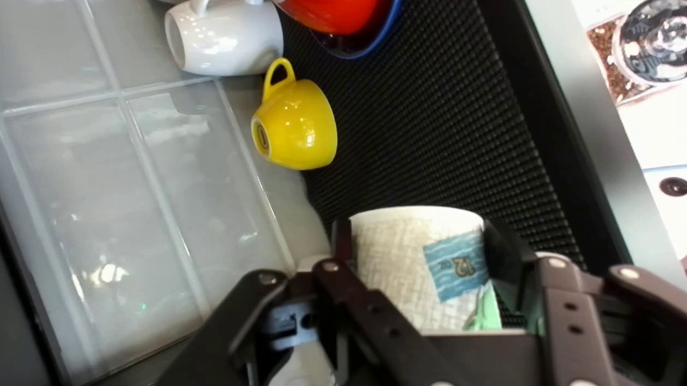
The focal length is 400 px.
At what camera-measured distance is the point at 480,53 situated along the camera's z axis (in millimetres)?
234

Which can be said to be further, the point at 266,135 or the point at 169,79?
the point at 169,79

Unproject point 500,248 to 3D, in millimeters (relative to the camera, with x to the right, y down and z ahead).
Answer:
(58, 20, 147)

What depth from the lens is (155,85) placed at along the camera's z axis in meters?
0.445

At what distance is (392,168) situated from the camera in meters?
0.338

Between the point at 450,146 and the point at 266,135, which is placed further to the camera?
the point at 266,135

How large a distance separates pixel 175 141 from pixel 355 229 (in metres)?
0.346

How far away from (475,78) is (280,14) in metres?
0.252

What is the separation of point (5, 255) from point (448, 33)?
1.212 ft

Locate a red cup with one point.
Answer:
(337, 9)

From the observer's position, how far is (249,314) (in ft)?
0.329

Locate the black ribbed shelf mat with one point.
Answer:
(432, 131)

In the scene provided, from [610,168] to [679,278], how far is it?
7.4 cm

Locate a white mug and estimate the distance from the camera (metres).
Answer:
(228, 36), 0.405 metres

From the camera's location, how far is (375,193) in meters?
0.371

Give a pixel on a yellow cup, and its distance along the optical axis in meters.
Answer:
[301,126], 0.386 meters

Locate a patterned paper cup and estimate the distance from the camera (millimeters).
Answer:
(394, 268), 145 millimeters

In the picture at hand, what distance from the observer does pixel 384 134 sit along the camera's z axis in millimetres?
335

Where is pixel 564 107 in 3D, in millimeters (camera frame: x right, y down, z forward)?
(114, -44, 205)

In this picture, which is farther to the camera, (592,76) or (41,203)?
(41,203)

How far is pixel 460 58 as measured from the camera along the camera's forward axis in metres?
0.247

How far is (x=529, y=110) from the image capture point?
219 millimetres
